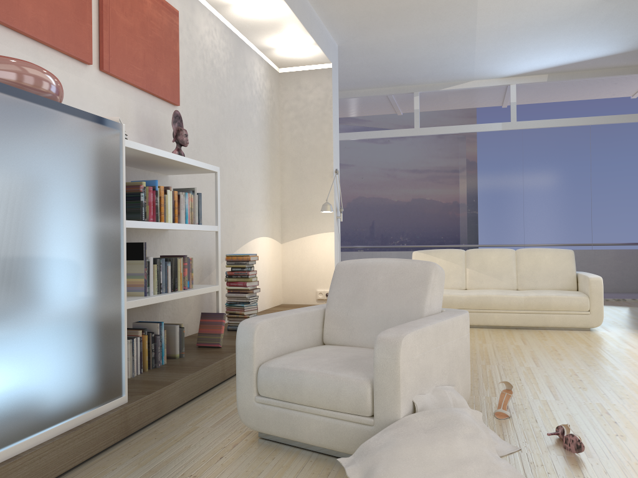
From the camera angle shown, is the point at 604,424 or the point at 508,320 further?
the point at 508,320

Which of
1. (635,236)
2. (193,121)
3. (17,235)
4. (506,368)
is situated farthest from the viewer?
(635,236)

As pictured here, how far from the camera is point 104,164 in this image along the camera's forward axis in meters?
2.62

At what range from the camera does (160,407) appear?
3.00 m

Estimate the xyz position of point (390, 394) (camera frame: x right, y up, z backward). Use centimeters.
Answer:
(29, -63, -225)

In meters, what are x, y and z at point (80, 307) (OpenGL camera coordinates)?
(-1.05, -0.30, -2.44)

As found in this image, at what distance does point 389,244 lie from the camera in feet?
48.6

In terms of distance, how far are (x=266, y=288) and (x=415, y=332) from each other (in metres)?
4.41

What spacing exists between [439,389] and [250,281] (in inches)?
110

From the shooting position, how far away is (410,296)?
9.40 feet

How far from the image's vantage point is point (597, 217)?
338 inches

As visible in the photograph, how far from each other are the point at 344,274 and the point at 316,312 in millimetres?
266

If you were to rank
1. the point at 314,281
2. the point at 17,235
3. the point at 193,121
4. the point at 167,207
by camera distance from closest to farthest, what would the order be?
1. the point at 17,235
2. the point at 167,207
3. the point at 193,121
4. the point at 314,281

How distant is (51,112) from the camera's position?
2.29 metres

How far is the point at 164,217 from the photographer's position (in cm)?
370

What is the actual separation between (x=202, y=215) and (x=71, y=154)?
105 inches

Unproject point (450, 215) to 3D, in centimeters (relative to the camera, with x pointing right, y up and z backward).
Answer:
(372, 68, -1569)

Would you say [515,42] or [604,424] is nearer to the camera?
[604,424]

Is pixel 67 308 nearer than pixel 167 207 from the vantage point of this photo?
Yes

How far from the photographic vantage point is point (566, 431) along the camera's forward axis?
258 centimetres

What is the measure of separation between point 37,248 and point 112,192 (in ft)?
1.81

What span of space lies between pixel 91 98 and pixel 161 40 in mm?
1030

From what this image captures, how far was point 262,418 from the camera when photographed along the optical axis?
265 centimetres
